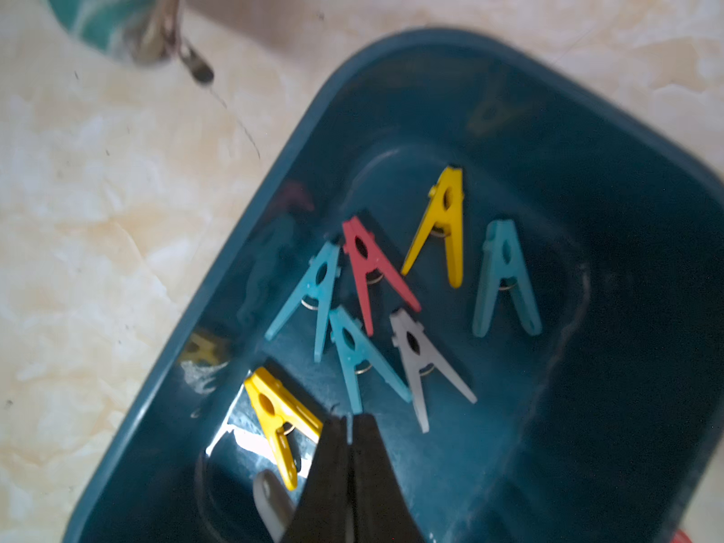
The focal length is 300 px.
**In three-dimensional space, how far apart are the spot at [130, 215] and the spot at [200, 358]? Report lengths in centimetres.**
Measured in 3D, the distance from the spot at [130, 215] to the spot at [200, 358] is 10.3 centimetres.

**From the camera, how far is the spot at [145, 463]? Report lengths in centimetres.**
The image puts the spot at [145, 463] at a depth of 11.8 centimetres.

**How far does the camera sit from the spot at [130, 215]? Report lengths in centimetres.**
The distance from the camera to the spot at [130, 215] is 16.6 centimetres.

